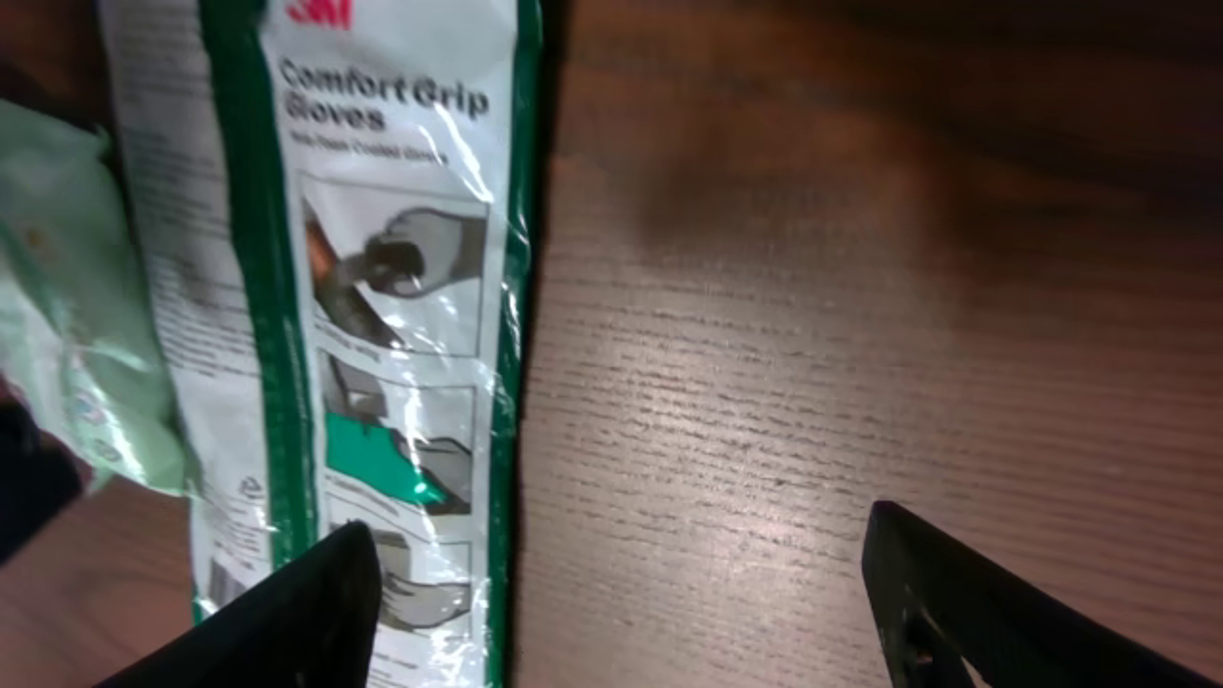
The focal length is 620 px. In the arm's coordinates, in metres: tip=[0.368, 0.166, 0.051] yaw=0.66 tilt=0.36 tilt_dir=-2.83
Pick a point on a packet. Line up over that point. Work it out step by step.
Packet: pixel (329, 140)
Where the gripper would land: (693, 413)
Error right in the image ~ -0.081 m
Error up in the image ~ 0.063 m
Image right, in the arm's axes = (cos(yaw), sin(yaw)) = (cos(0.66), sin(0.66)) = (0.790, 0.613)
Image up, in the arm's axes = (-sin(yaw), cos(yaw)) = (-0.613, 0.790)
Move = error right * image right + error up * image up = -0.081 * (0.790, 0.613) + 0.063 * (-0.613, 0.790) = (-0.103, 0.000) m
Target = tip + move = (0.368, 0.166) + (-0.103, 0.000) = (0.265, 0.166) m
Length of the move = sqrt((-0.103)**2 + 0.000**2) = 0.103 m
Lined up to begin with (within 0.02 m)? 0.103 >= 0.02, so no
